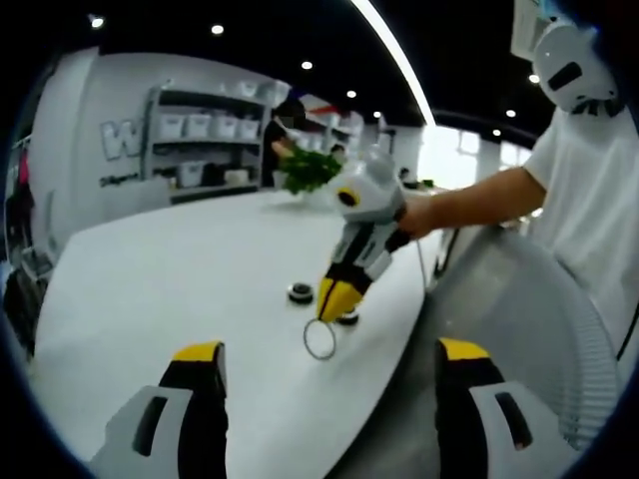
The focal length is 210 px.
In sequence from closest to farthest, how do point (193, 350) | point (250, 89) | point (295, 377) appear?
point (193, 350) < point (295, 377) < point (250, 89)

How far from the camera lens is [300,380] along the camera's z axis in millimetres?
201

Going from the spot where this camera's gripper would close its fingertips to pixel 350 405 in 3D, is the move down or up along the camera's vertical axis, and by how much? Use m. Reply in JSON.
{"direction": "down", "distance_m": 0.108}

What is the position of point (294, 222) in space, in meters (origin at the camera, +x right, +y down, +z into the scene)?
(-0.117, -0.087, 0.775)

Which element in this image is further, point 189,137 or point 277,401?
point 189,137

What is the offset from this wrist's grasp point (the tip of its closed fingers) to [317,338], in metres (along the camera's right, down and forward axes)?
(-0.015, 0.066, 0.151)

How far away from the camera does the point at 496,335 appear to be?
0.155 metres

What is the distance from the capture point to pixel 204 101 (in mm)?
1707

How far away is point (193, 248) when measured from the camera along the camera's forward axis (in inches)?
18.63

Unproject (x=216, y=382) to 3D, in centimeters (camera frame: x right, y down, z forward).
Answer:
(-4.5, 5.7, 6.6)

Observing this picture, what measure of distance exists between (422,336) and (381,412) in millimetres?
154

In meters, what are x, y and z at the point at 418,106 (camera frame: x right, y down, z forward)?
(2.152, -3.230, 3.807)

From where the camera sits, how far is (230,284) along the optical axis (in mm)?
357

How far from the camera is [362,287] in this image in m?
0.214

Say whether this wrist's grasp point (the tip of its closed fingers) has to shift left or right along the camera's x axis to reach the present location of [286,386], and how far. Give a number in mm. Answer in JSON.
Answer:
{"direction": "left", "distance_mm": 46}

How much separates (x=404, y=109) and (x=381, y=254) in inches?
218.19

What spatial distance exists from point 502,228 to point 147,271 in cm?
69.5

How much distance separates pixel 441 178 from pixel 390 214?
17.138ft

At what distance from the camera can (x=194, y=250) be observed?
18.33 inches

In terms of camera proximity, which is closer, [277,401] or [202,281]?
[277,401]

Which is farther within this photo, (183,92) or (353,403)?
(183,92)

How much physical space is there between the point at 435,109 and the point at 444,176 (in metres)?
1.635

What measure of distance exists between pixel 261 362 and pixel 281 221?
60.5 cm

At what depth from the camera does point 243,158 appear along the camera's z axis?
2.749 m

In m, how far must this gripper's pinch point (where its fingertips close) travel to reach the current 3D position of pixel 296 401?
0.122

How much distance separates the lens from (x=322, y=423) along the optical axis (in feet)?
0.501

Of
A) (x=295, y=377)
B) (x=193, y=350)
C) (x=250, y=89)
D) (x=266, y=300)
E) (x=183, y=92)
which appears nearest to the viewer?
(x=193, y=350)
